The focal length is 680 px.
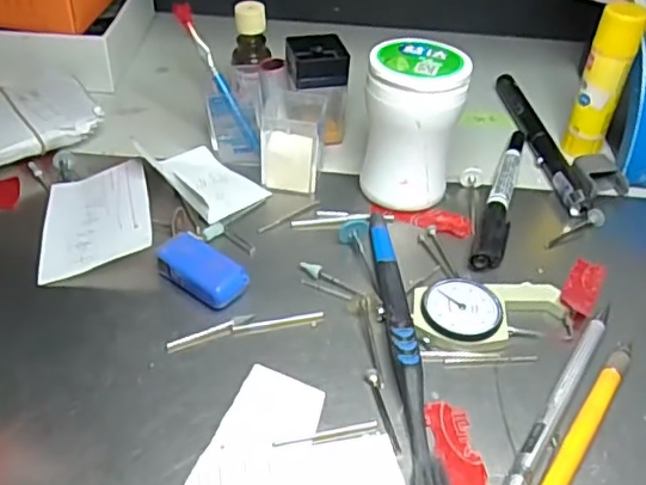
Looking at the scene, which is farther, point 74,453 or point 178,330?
point 178,330

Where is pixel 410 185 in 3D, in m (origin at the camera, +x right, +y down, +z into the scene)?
(0.048, -0.031, 0.373)

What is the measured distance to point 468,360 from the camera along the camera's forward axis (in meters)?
0.308

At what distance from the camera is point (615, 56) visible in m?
0.389

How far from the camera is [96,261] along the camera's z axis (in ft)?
1.112

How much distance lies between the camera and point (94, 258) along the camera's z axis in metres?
0.340

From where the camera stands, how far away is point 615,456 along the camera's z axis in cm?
27.4

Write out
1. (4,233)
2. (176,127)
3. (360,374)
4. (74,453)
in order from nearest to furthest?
(74,453) → (360,374) → (4,233) → (176,127)

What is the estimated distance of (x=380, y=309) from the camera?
321mm

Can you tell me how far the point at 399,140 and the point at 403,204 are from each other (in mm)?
42

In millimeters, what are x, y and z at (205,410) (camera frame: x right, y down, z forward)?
(-48, 69, 281)

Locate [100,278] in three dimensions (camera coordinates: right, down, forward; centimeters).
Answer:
(-11.0, 1.8, 33.5)

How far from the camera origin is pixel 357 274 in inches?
13.60

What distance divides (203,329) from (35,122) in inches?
7.07

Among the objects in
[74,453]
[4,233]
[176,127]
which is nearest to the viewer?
[74,453]

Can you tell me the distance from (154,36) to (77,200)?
20.9 centimetres

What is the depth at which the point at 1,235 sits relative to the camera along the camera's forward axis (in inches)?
14.19

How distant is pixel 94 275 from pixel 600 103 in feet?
0.994

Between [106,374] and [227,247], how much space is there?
93mm

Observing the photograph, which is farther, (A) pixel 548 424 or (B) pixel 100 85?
(B) pixel 100 85

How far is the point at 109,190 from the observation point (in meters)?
0.372

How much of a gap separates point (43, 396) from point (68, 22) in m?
0.260

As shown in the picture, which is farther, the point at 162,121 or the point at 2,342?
the point at 162,121
